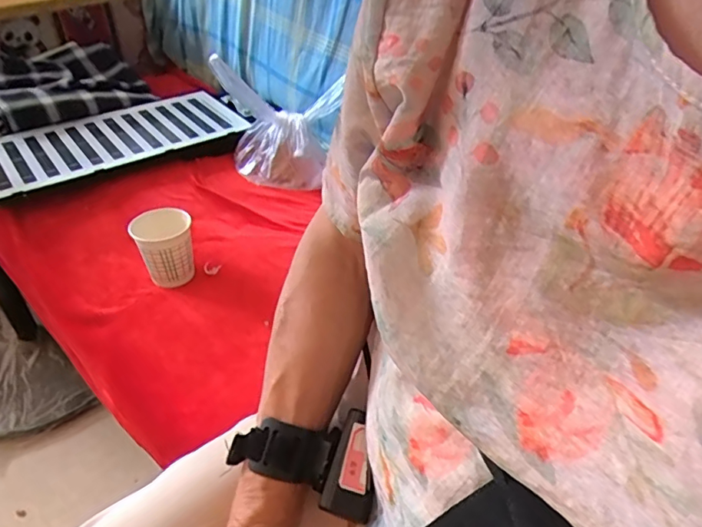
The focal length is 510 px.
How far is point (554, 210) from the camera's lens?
0.600 feet

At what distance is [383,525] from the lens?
0.315 metres

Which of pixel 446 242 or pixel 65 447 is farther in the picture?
pixel 65 447

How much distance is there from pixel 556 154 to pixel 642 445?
10.5cm

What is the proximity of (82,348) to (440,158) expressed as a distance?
0.547m

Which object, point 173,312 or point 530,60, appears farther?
point 173,312

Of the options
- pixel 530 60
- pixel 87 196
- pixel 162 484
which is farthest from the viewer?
pixel 87 196

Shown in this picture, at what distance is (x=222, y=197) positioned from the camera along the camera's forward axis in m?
0.785

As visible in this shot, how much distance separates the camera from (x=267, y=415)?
1.143 ft

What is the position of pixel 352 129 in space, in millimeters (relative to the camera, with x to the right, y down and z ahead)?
(1, -69, 261)

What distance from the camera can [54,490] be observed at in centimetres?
83.0

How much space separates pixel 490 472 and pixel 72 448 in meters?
0.868

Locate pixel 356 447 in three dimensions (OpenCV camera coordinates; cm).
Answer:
(0.4, 12.8, 35.2)

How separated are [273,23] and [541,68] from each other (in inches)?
32.29

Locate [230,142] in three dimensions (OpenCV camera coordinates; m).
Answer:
(-0.216, -0.218, 0.914)

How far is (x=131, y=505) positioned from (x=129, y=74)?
3.040ft

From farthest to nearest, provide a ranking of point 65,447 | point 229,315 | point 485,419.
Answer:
1. point 65,447
2. point 229,315
3. point 485,419

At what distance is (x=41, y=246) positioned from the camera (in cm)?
68.4

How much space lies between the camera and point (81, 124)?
2.911 feet

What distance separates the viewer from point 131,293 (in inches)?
24.65

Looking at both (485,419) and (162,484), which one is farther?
(162,484)

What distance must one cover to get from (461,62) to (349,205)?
0.419 feet

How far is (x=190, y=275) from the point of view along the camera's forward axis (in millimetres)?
655
